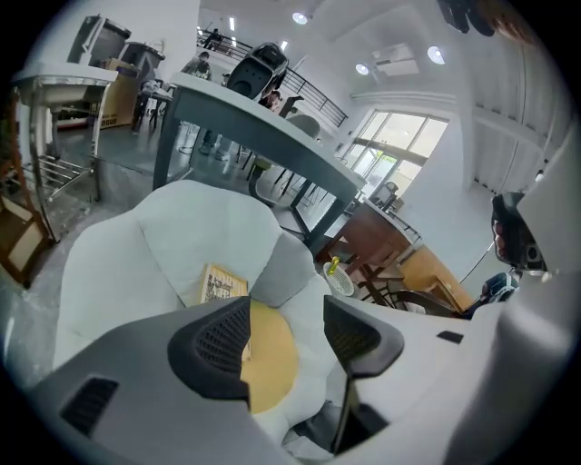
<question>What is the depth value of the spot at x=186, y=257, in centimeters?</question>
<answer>30.5cm</answer>
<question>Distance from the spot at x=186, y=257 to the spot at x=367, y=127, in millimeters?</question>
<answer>7403mm</answer>
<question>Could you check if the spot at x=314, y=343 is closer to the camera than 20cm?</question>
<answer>No</answer>
